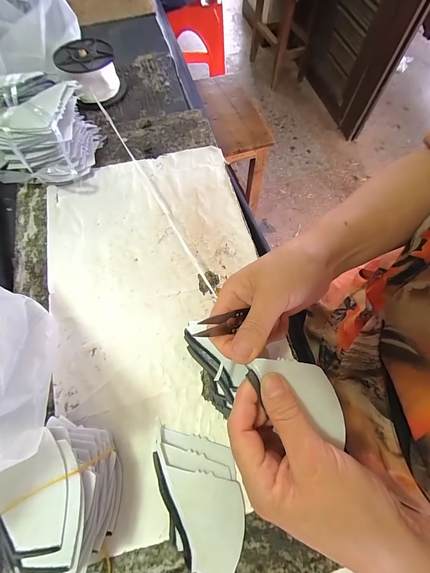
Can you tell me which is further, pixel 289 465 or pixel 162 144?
pixel 162 144

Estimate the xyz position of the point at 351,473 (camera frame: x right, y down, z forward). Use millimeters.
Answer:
(82, 113, 162)

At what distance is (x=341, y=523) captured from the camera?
151 mm

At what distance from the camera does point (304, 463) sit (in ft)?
0.54

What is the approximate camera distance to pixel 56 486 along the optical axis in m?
0.18

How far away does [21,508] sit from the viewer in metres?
0.18

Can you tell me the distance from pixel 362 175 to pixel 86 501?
5.347 ft

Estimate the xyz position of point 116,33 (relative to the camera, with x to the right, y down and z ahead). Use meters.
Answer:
(-0.209, -0.535, 0.570)

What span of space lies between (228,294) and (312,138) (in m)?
1.62

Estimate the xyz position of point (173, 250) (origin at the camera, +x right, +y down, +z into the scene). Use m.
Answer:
(-0.052, -0.046, 0.344)

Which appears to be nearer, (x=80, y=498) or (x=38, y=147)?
(x=80, y=498)

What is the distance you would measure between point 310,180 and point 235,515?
144.2 cm

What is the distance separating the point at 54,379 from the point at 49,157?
279mm

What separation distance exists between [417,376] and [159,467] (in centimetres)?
24.2

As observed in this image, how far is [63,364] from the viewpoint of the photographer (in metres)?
0.29

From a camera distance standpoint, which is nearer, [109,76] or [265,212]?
[109,76]

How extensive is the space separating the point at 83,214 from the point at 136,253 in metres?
0.10

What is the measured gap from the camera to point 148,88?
0.49 m

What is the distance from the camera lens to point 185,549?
0.23 m

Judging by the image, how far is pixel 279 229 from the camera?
125.9cm

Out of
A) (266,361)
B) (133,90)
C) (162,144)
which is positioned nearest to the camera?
(266,361)

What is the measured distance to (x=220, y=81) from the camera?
0.89 meters

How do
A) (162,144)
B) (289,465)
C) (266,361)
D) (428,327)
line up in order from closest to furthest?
1. (289,465)
2. (266,361)
3. (428,327)
4. (162,144)
